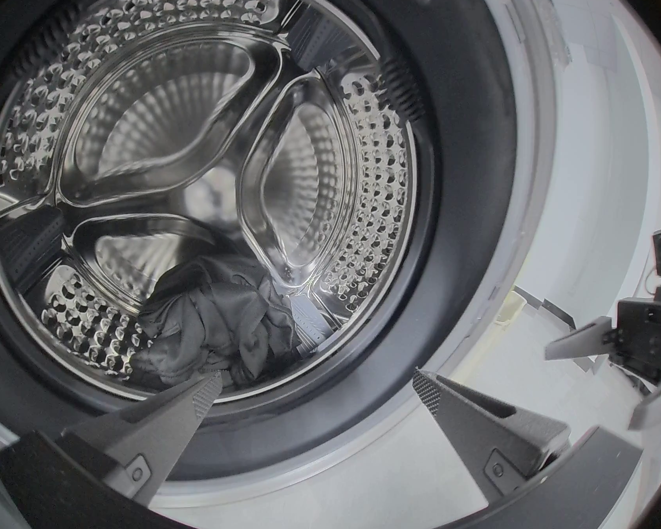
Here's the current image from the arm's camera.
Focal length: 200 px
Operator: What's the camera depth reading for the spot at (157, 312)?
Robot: 7.1 inches
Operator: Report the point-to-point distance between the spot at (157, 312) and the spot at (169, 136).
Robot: 8.7 inches
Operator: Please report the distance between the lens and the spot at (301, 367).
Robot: 7.7 inches
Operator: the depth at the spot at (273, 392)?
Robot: 6.7 inches
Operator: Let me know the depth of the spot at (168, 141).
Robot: 7.5 inches
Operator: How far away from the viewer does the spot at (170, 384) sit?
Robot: 5.6 inches
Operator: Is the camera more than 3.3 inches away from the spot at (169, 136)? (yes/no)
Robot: Yes
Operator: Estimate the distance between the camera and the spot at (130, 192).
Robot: 7.7 inches
